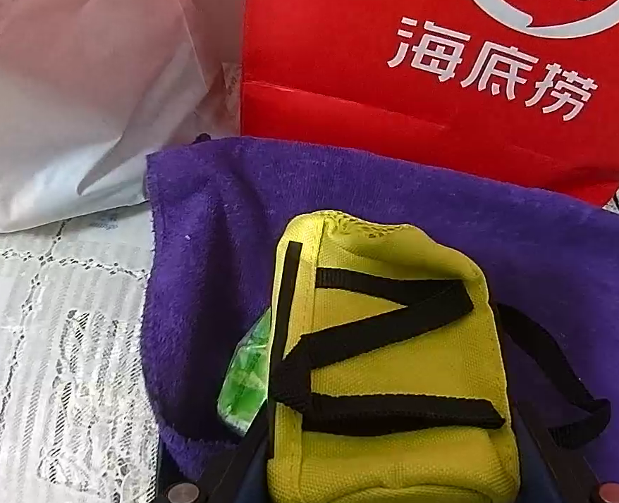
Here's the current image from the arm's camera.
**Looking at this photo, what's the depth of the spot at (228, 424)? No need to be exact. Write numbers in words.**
Fourteen centimetres.

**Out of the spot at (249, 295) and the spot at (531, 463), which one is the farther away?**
The spot at (249, 295).

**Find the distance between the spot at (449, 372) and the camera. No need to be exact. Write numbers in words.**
Eleven centimetres.

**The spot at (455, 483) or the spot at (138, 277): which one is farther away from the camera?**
The spot at (138, 277).

